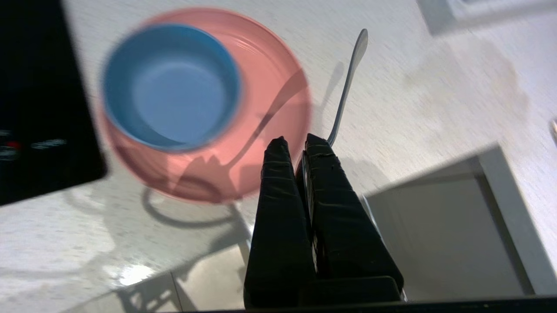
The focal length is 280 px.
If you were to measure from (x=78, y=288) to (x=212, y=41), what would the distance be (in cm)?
25.8

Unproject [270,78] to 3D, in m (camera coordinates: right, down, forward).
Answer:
(-0.007, -0.090, 0.316)

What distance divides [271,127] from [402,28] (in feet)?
0.793

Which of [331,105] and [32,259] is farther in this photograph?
[331,105]

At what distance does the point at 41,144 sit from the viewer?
0.256m

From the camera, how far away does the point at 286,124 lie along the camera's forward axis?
0.309 metres

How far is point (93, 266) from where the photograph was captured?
0.251 metres

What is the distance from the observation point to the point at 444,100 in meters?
0.377

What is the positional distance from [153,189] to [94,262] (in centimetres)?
8.3

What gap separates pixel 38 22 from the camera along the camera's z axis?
0.278 metres

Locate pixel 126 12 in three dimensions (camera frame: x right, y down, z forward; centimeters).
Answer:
(-16.1, -15.7, 30.2)

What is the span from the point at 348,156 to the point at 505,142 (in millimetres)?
246

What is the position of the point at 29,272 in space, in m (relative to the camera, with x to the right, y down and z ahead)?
(-0.212, 0.097, 0.241)

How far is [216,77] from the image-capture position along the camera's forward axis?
0.300 metres

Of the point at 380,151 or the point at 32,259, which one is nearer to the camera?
the point at 32,259

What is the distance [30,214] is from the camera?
249 mm

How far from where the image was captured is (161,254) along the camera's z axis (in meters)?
0.262

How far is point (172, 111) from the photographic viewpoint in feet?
0.941

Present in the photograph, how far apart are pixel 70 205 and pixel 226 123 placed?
0.526 ft

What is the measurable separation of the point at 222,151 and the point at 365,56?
220 mm
